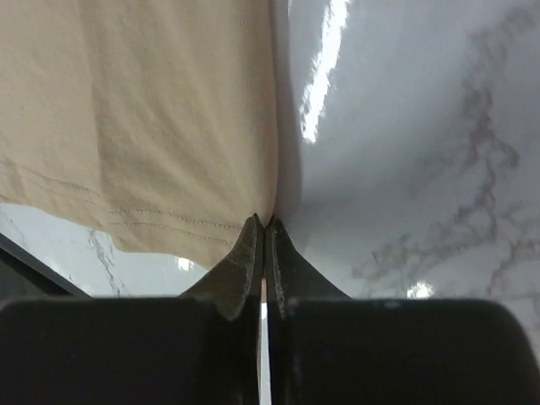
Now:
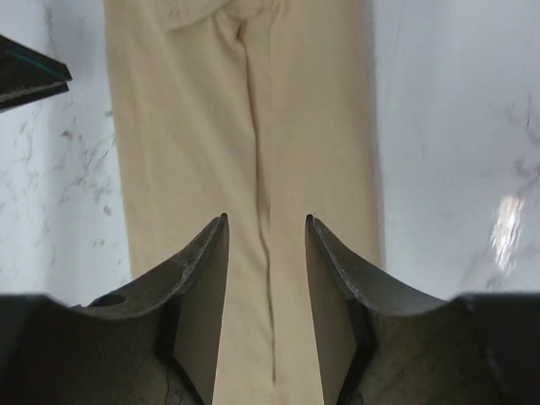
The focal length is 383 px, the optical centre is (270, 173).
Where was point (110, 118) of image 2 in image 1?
out of view
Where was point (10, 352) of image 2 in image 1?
on the gripper
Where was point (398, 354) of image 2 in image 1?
on the gripper
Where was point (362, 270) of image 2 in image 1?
on the gripper
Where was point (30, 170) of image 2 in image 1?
out of view
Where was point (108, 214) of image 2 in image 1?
out of view
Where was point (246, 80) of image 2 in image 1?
out of view
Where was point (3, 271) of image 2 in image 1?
out of view
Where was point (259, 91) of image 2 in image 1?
out of view
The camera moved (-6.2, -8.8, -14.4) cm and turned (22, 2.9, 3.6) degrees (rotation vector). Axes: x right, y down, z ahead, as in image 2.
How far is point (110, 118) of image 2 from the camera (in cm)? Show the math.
Same point in image 1: out of view, so can't triangulate
Depth: about 34.8 cm
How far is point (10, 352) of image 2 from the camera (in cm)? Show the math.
Same point in image 1: it moves with the camera, so can't triangulate
Depth: about 3.2 cm
